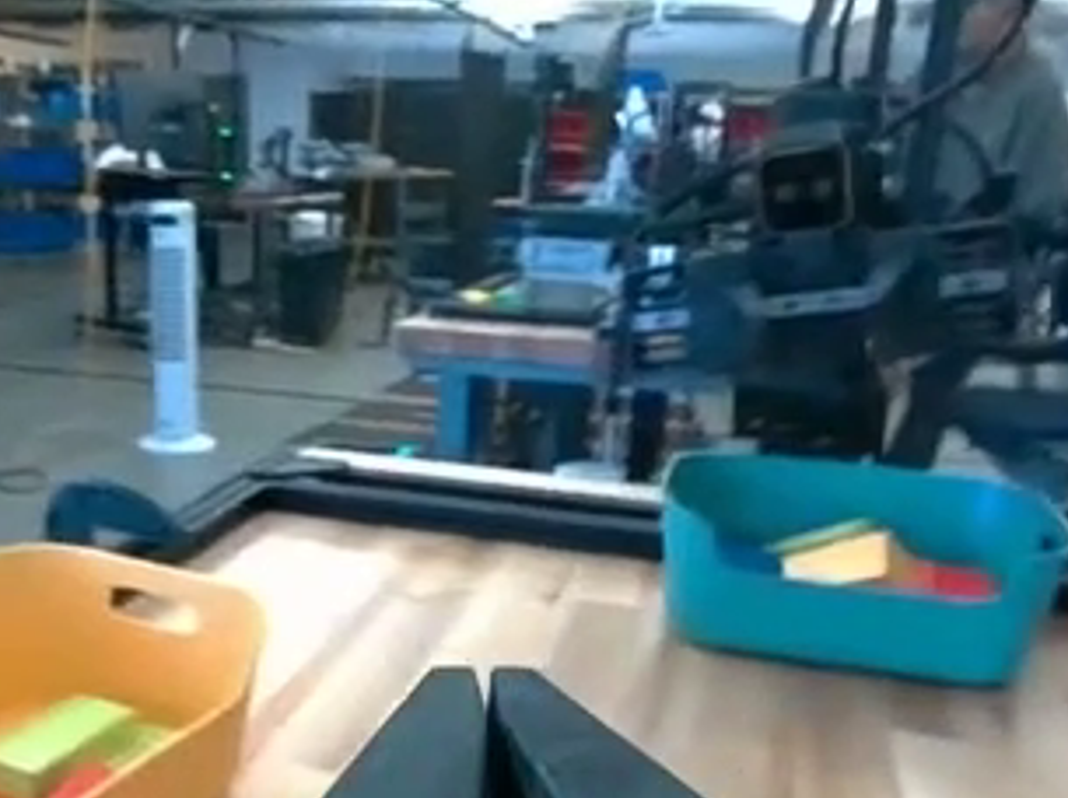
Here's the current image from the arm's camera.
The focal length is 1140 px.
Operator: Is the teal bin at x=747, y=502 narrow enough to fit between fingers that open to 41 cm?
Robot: yes
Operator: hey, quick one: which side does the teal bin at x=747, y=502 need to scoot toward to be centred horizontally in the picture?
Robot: left
